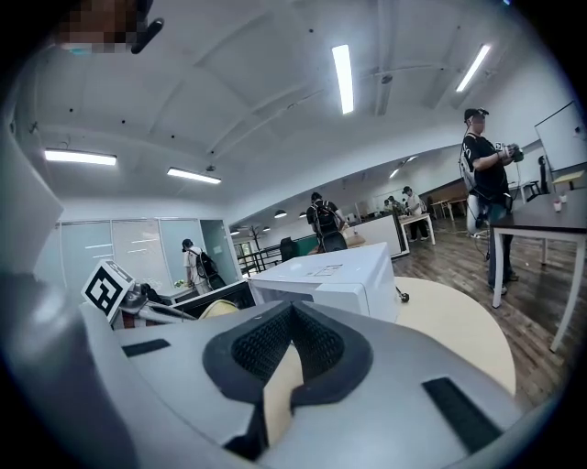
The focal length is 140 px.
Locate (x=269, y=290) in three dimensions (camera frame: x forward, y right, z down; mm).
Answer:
(533, -91, 237)

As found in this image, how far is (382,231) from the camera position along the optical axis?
8.961 ft

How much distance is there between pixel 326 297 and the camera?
8.84 inches

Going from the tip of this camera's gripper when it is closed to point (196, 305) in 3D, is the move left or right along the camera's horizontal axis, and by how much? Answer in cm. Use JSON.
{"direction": "left", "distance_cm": 30.9}

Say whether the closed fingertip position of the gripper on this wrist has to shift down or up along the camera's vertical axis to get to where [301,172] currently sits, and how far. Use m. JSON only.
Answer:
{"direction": "up", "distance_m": 1.584}

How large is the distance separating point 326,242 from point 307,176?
2.131 metres

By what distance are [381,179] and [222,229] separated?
236.28 inches

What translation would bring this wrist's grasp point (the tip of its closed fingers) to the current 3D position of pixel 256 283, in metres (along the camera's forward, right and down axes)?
(0.360, -0.118, 0.128)

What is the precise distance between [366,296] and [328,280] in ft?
0.255

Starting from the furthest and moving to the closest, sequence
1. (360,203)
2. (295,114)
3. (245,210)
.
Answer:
(360,203) → (245,210) → (295,114)

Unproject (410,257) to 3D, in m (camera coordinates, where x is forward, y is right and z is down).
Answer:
(2.508, 2.645, 0.566)

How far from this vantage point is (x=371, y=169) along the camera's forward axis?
2790 millimetres

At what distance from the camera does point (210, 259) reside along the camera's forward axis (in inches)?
88.15

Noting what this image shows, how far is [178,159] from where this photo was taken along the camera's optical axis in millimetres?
2628

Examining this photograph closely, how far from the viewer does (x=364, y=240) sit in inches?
83.07

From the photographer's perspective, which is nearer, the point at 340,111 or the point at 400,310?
the point at 400,310

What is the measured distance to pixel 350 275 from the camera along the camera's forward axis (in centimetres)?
25.0

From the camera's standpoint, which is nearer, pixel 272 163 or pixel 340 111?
pixel 340 111

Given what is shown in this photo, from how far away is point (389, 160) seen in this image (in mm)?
2567

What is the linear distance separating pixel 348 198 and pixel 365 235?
8.540ft

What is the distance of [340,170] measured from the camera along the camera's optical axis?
3.010m

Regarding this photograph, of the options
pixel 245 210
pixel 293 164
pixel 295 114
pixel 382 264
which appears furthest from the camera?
pixel 245 210

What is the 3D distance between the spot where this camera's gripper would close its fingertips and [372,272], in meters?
0.212

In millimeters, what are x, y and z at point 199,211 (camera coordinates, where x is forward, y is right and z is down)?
(3719, -2781, -648)

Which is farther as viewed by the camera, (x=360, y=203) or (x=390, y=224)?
(x=360, y=203)

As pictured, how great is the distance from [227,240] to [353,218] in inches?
181.46

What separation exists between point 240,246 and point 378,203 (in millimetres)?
5534
